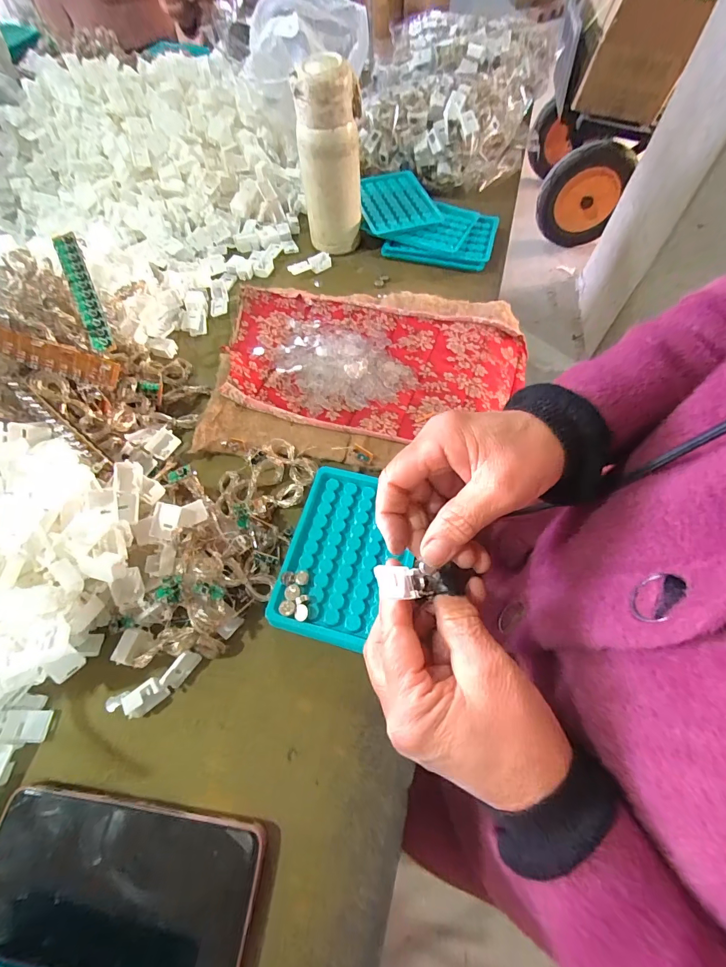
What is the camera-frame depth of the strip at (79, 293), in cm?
37.9
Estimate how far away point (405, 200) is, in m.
0.529
